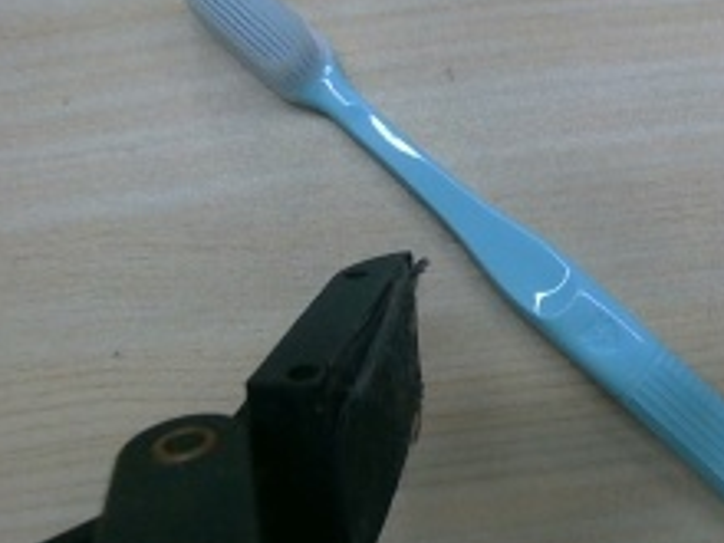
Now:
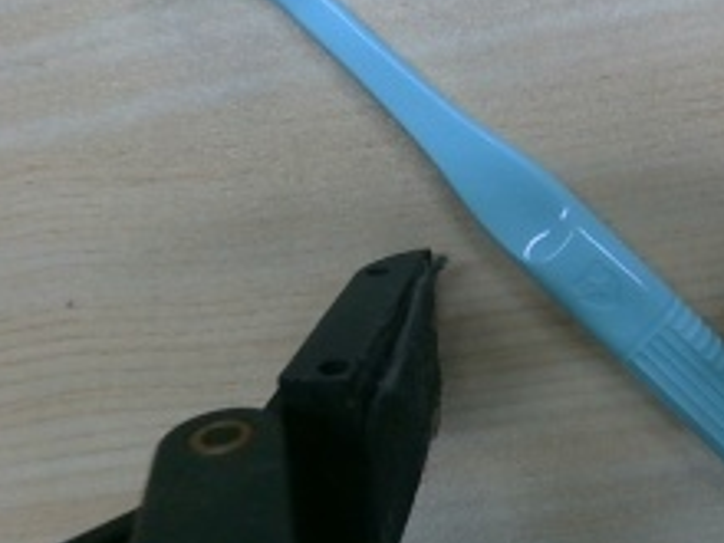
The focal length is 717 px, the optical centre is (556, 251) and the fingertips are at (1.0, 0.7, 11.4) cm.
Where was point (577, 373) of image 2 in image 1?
[573, 431]
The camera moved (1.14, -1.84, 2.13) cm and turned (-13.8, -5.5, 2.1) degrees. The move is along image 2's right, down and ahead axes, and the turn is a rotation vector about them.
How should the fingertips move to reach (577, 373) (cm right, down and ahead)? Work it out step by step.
In image 1: (573, 431)
Lens distortion: small
With the camera's turn undone = (573, 431) rotated by (13.8, 5.5, -2.1) degrees = (644, 253)
Disparity in y = 253 - 373 = -120 px
Pixels from centre = 253 - 251 = 2 px
Depth = (focal length * move down - pixels from centre * move ahead) / disparity = (717 * (-1.84) - 2 * 2.13) / (-120) = (-1319.28 - 4.26) / (-120) = -1323.54 / (-120) = 11.0 cm
Right of the camera = (x - centre x) * depth / focal length = (577 - 556) * 11.0 / 717 = 0.3 cm
Down from the camera = (y - centre y) * depth / focal length = (373 - 251) * 11.0 / 717 = 1.9 cm
From the fingertips = (right, down, depth) - fingertips = (0.3, 1.9, 11.0) - (1.0, 0.7, 11.4) = (-0.7, 1.2, -0.4) cm
If I closed now, would that point be between the fingertips? yes
